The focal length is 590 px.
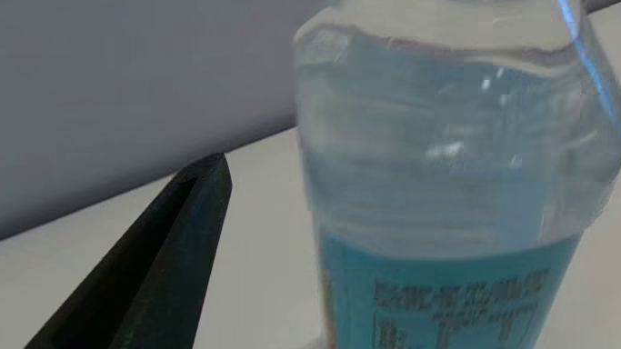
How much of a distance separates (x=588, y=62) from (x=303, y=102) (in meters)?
0.168

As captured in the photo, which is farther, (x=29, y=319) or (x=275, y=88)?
(x=275, y=88)

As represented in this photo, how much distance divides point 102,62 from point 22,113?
0.033 m

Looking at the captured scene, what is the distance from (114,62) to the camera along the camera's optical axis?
23.7cm

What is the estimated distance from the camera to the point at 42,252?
249 millimetres

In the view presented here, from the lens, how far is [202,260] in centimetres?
10.6

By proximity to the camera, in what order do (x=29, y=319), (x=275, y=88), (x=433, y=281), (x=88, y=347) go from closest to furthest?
1. (x=88, y=347)
2. (x=433, y=281)
3. (x=29, y=319)
4. (x=275, y=88)

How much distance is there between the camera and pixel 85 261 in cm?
24.5

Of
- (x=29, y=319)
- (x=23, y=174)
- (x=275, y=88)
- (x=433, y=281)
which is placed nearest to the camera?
(x=433, y=281)

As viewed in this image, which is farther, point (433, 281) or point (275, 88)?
point (275, 88)

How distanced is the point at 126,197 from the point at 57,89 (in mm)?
55

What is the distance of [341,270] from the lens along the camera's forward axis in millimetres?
111

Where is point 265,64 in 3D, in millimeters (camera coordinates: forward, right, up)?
(271, -18, 49)

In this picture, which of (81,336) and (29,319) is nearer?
(81,336)

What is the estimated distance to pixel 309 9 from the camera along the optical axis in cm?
26.3

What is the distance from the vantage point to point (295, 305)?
221 mm

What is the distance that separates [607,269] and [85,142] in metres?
0.216

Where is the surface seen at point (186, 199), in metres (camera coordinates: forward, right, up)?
(0.108, -0.021, -0.005)

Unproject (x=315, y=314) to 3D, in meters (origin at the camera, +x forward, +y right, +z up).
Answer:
(0.218, 0.003, -0.052)

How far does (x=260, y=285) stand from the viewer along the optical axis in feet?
0.752

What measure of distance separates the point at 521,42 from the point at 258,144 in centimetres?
16.0

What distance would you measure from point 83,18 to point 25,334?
4.41 inches

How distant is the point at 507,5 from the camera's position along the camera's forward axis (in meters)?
0.316
